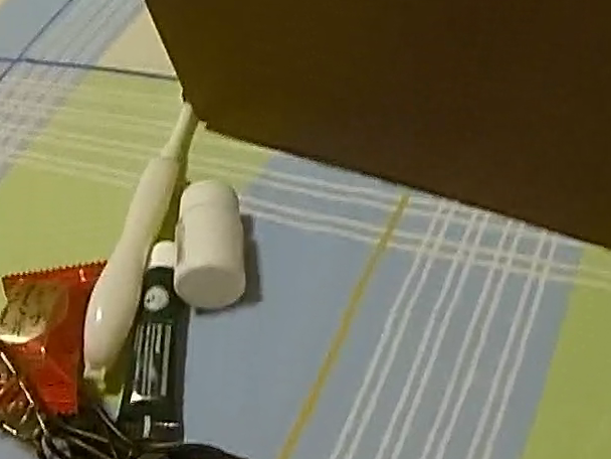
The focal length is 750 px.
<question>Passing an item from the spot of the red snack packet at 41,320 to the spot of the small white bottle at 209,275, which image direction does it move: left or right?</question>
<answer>right</answer>
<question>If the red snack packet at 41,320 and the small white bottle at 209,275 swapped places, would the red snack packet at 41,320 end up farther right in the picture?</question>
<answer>yes</answer>
